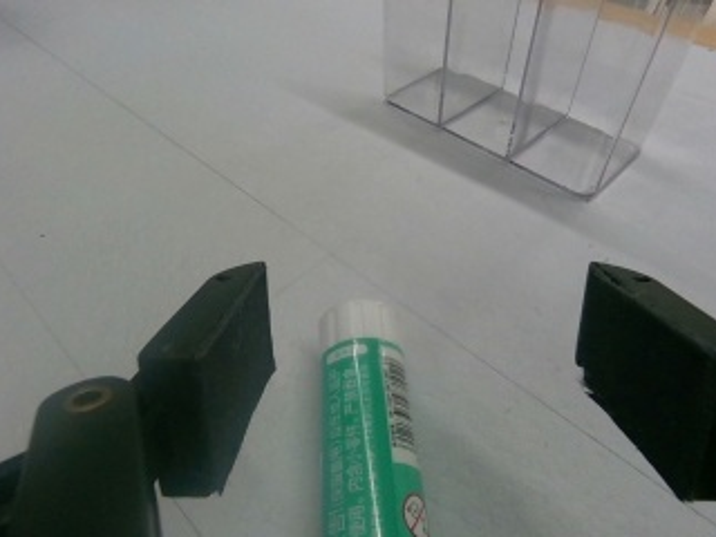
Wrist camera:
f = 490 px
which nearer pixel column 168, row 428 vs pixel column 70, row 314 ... Pixel column 168, row 428.
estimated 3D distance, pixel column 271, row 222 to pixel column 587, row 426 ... 14.1 cm.
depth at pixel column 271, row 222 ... 20.8 cm.
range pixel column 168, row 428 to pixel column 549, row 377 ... 12.4 cm.
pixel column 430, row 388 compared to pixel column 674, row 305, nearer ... Pixel column 674, row 305.
